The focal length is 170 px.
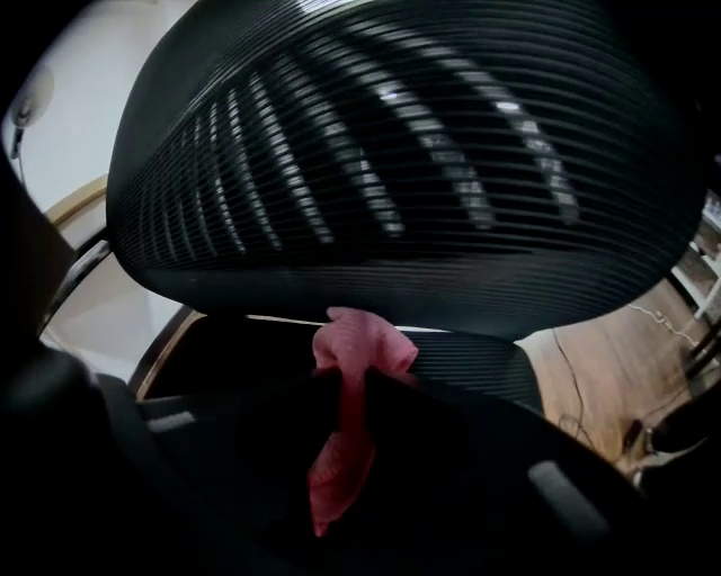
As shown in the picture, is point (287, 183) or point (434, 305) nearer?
point (287, 183)

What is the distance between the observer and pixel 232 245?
95mm

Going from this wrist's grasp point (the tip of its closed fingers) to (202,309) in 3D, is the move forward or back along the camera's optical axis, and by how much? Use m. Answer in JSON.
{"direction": "forward", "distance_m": 0.113}

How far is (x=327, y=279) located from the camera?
9.9 cm

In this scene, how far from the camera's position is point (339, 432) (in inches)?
3.50

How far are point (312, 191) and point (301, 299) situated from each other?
0.270 ft

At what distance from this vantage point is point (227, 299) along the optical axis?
161mm

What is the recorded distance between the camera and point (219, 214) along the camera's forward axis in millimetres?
80

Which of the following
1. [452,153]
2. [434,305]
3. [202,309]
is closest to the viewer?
[452,153]

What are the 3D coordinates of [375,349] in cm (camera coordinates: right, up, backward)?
(1.2, -4.6, -11.3)

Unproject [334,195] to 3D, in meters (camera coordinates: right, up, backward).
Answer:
(-0.009, 0.035, -0.062)

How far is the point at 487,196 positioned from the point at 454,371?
13.7 cm

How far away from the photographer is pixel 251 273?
0.113m

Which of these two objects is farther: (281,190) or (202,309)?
(202,309)

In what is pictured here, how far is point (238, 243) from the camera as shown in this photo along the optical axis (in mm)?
93

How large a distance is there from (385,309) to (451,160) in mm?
99

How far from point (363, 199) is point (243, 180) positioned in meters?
0.059

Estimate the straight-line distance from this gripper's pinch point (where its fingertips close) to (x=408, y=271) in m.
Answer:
0.072

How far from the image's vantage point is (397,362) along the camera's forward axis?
0.114 meters

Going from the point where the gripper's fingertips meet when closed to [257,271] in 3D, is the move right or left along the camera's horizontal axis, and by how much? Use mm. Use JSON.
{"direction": "left", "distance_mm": 64}

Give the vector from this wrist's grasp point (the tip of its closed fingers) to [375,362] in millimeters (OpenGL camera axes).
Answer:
(19, -1, -3)

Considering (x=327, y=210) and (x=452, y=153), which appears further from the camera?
(x=327, y=210)

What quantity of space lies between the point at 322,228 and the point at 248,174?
0.044 meters

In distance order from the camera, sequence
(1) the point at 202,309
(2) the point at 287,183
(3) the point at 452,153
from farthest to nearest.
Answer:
(1) the point at 202,309 > (2) the point at 287,183 > (3) the point at 452,153

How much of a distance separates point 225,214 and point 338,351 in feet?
0.361

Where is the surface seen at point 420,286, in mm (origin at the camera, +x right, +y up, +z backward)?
(33, -1, -86)

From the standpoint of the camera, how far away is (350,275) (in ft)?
0.300
